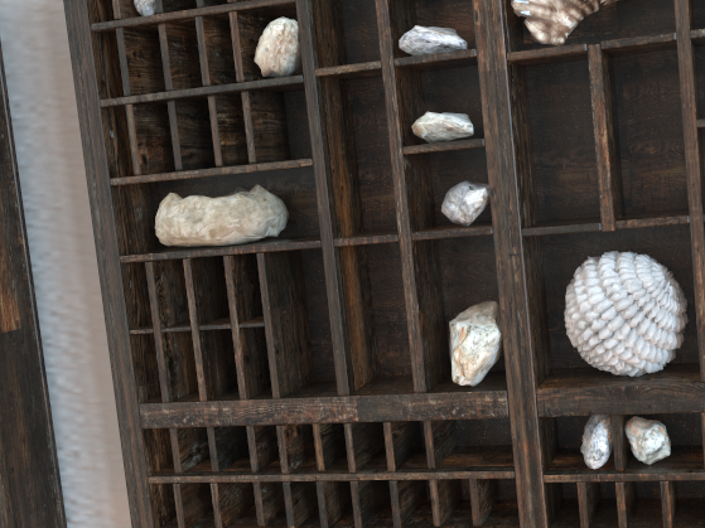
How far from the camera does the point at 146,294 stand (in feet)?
2.14

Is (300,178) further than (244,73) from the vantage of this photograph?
Yes

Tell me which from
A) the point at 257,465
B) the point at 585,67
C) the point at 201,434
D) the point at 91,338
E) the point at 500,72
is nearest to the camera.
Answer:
the point at 500,72

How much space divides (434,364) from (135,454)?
18cm

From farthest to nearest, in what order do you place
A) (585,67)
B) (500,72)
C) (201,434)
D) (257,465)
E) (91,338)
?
(91,338)
(201,434)
(257,465)
(585,67)
(500,72)

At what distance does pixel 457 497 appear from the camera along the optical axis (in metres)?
0.62

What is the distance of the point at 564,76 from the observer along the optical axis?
0.59 metres

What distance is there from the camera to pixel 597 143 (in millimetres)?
533

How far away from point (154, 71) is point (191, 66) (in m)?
0.02

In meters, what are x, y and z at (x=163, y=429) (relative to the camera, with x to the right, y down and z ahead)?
(-0.11, 0.10, 0.66)

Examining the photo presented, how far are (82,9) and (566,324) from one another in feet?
1.01

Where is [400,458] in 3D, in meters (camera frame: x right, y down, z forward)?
(0.03, 0.10, 0.60)

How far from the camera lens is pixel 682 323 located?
1.79 feet

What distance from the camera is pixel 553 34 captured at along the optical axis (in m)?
0.54

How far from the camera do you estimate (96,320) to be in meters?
0.72

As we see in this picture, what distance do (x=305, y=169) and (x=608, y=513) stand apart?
0.25 meters

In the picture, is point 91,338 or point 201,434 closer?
point 201,434

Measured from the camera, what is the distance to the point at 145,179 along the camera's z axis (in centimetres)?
62

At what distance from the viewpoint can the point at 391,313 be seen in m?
0.63

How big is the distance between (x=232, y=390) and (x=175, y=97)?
168 millimetres

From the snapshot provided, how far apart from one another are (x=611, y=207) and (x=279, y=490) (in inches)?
10.0

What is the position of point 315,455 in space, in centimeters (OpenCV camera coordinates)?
(-2, 10, 61)
